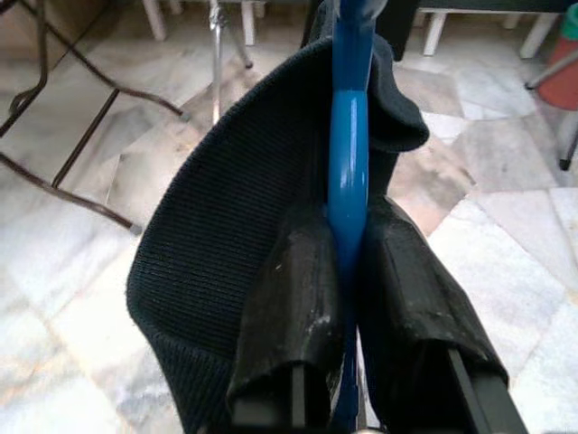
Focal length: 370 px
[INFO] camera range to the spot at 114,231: 974 millimeters.
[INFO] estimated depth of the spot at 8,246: 954 millimeters.
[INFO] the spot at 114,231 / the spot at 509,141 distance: 1202 millimeters.
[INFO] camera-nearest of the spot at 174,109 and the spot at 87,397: The spot at 87,397.
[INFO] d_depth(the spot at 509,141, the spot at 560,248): 223 millimeters.
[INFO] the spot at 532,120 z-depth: 1202 millimeters.
